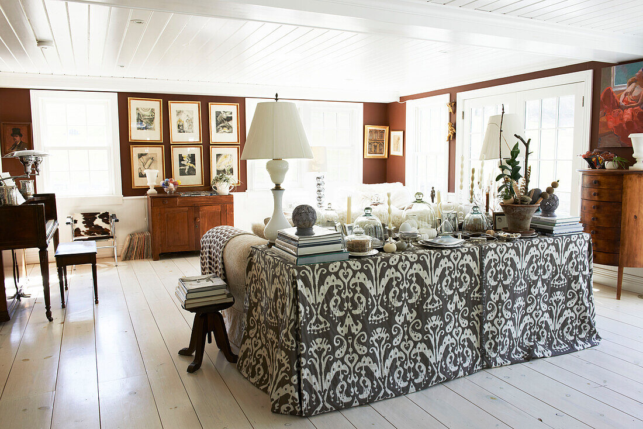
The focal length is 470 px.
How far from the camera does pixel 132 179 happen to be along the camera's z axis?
7.13 metres

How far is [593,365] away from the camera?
3.18 metres

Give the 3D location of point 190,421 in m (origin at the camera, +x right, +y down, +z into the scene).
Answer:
(-0.71, 1.12, 2.56)

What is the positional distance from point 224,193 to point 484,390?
5.32 metres

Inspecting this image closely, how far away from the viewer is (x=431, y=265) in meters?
2.88

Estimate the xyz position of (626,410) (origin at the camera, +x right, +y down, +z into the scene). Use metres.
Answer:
(1.68, 1.08, 2.60)

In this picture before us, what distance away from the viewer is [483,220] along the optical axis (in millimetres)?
3396

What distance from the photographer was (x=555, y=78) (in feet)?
18.1

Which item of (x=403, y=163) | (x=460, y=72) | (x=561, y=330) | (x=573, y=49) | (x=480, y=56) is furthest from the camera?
(x=403, y=163)

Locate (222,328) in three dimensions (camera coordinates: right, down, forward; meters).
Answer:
(-0.69, 0.79, 3.27)

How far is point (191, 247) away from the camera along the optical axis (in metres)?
7.00

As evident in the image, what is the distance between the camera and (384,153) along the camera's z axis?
29.1 ft

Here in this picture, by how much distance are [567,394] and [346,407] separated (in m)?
1.31

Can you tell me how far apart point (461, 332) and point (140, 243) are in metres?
5.30

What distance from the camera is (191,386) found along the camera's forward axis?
2.97 meters

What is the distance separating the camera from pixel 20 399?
2.82 m

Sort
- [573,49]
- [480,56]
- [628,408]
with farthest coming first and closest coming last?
[480,56], [573,49], [628,408]

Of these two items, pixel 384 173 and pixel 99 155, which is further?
pixel 384 173

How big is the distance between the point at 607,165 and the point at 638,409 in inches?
110

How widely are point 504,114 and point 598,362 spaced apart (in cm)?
207

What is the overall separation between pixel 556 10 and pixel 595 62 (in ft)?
6.31

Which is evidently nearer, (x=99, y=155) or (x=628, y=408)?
(x=628, y=408)

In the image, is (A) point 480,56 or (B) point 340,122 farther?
(B) point 340,122
